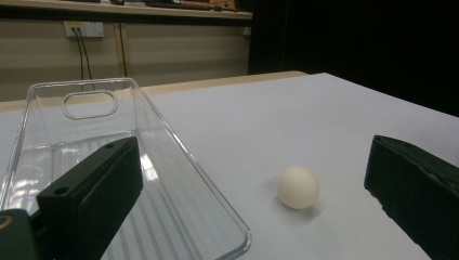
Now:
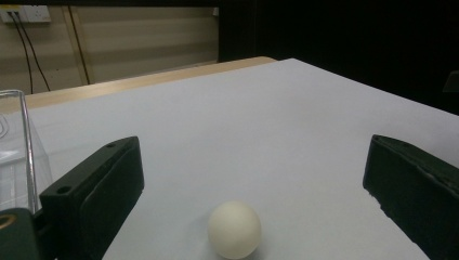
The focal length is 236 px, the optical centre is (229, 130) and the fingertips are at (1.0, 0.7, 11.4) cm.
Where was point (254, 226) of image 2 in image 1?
[314, 187]
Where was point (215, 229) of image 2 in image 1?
[285, 183]
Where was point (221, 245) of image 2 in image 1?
[288, 196]
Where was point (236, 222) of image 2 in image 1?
[301, 180]
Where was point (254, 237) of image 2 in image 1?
[314, 194]
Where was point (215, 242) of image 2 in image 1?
[284, 194]
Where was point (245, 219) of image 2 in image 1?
[308, 179]
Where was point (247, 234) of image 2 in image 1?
[309, 190]
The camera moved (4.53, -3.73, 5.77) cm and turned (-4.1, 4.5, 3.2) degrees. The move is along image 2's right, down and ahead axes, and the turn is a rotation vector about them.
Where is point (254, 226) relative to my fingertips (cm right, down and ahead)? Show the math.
Same point in image 1: (314, 187)
Lens distortion: small
With the camera's turn undone = (314, 187) rotated by (4.1, -4.5, -3.2) degrees = (295, 164)
Shift in y = 164 - 226 = -62 px
Pixels from centre = 164 - 130 = 34 px
Depth = (focal length · move down - pixels from centre · move ahead) / shift = (236 · (-3.73) - 34 · 5.77) / (-62) = (-880.28 - 196.18) / (-62) = -1076.46 / (-62) = 17.4 cm
Right of the camera = (x - centre x) · depth / focal length = (254 - 229) · 17.4 / 236 = 1.8 cm
Down from the camera = (y - centre y) · depth / focal length = (226 - 130) · 17.4 / 236 = 7.1 cm
From the fingertips = (right, down, depth) - fingertips = (1.8, 7.1, 17.4) - (1.0, 0.7, 11.4) = (0.8, 6.4, 6.0) cm
Between the fingers? no
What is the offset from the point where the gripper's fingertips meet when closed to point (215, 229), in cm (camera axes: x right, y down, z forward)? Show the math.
Same point in image 1: (285, 183)
Lens distortion: small
With the camera's turn undone = (285, 183) rotated by (4.1, -4.5, -3.2) degrees = (267, 162)
Shift in y = 162 - 229 = -67 px
Pixels from centre = 162 - 130 = 32 px
Depth = (focal length · move down - pixels from centre · move ahead) / shift = (236 · (-3.73) - 32 · 5.77) / (-67) = (-880.28 - 184.64) / (-67) = -1064.92 / (-67) = 15.9 cm
Right of the camera = (x - centre x) · depth / focal length = (215 - 229) · 15.9 / 236 = -0.9 cm
Down from the camera = (y - centre y) · depth / focal length = (229 - 130) · 15.9 / 236 = 6.7 cm
From the fingertips = (right, down, depth) - fingertips = (-0.9, 6.7, 15.9) - (1.0, 0.7, 11.4) = (-1.9, 6.0, 4.5) cm
Between the fingers? no
